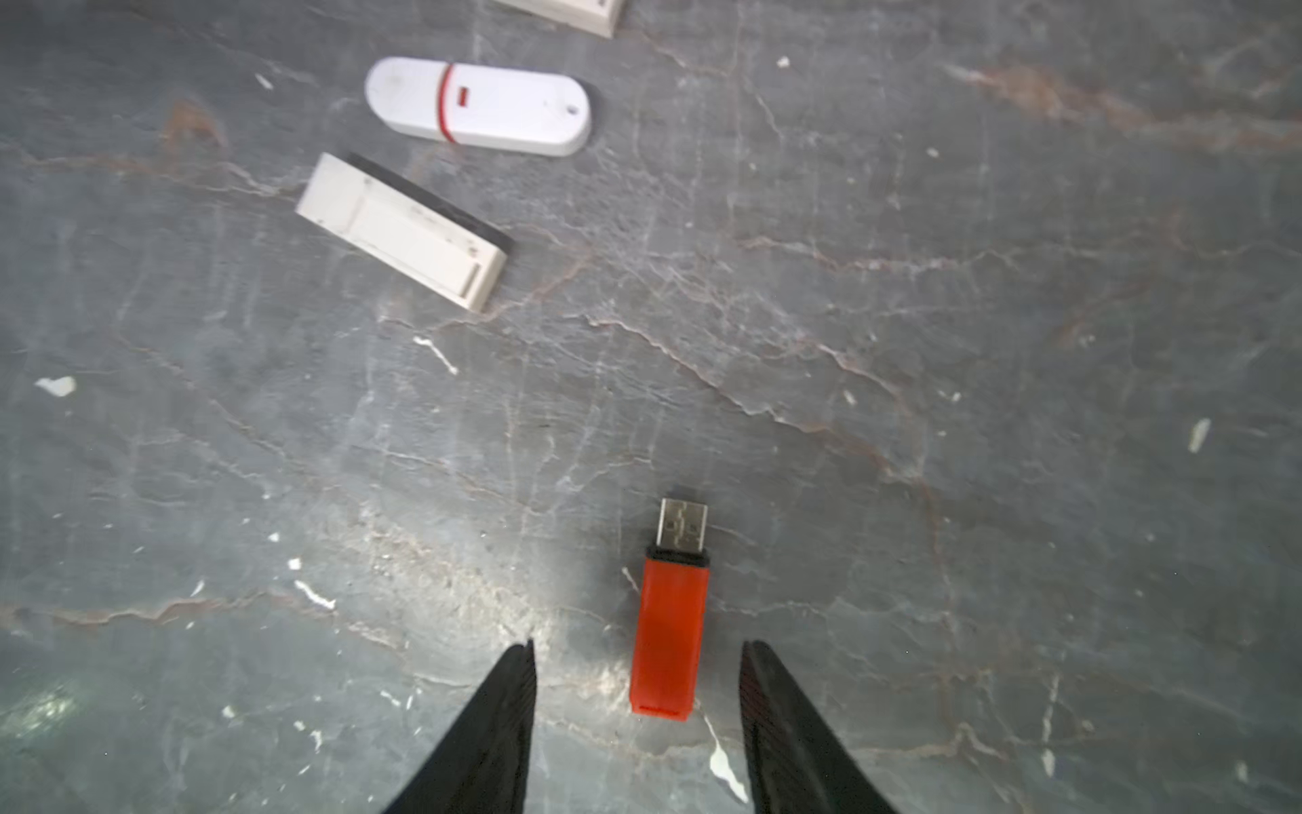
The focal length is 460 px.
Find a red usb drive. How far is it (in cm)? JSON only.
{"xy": [668, 638], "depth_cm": 11.9}
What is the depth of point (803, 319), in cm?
12.5
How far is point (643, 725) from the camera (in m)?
0.126
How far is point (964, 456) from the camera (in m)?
0.122
